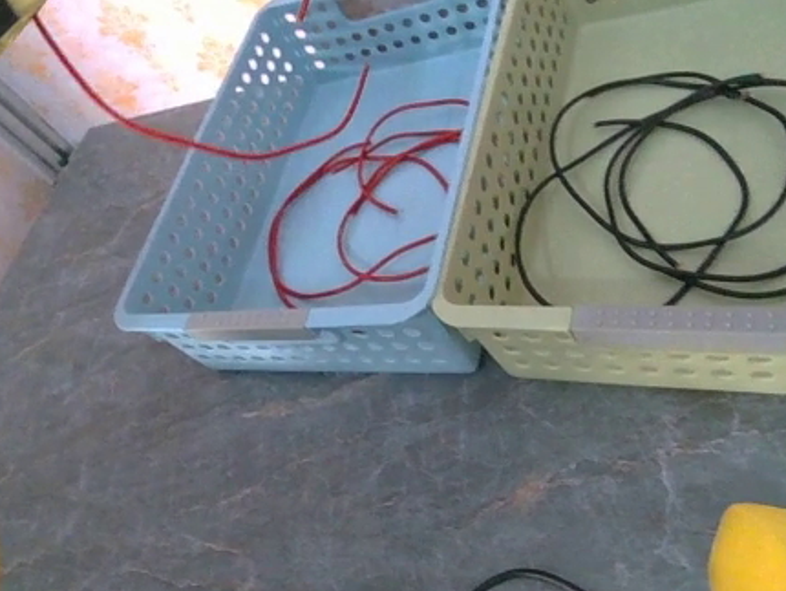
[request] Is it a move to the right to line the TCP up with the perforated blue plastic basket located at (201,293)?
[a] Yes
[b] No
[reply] b
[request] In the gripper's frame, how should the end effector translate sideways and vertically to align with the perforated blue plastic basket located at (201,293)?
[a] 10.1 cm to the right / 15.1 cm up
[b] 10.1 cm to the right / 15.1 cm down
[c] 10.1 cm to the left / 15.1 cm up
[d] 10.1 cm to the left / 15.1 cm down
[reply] d
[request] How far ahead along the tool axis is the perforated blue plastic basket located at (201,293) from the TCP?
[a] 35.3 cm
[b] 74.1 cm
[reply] a
